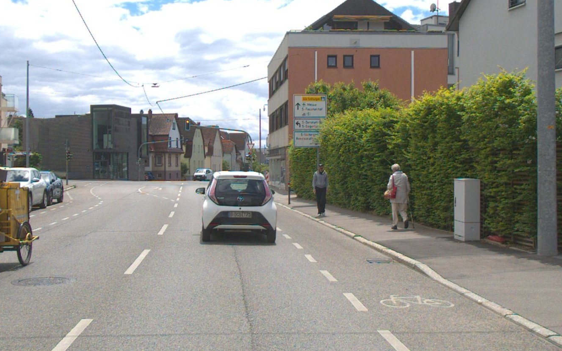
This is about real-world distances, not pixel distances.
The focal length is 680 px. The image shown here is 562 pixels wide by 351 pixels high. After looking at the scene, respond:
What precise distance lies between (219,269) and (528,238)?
586 centimetres

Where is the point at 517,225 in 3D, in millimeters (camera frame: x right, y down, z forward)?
(4347, 879, 12706)

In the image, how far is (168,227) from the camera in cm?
1792

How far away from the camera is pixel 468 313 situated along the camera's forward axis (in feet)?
25.2

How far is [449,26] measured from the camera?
1037 inches

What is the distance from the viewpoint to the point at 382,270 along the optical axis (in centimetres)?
1081

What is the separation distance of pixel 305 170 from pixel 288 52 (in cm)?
1591

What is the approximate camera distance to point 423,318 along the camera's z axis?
737cm

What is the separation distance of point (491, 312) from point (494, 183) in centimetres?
613

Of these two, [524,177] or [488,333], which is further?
[524,177]

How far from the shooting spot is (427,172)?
16.7 metres

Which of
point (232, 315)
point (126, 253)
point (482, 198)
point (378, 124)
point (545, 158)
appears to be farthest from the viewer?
point (378, 124)

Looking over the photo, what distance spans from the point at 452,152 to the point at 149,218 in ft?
33.4

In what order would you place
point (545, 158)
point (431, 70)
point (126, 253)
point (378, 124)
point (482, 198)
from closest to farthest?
1. point (545, 158)
2. point (126, 253)
3. point (482, 198)
4. point (378, 124)
5. point (431, 70)

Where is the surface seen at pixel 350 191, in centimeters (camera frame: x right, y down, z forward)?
(250, 54, 2460)

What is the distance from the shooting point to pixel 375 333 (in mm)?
6641

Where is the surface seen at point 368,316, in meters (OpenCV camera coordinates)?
(0.95, 1.46, 7.43)

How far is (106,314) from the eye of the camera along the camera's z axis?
7.26m

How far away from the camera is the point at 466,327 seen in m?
6.93

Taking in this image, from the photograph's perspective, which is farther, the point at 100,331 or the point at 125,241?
the point at 125,241

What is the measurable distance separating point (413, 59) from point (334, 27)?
21.3ft

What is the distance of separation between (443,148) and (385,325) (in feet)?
30.3

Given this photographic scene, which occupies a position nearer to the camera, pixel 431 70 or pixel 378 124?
pixel 378 124
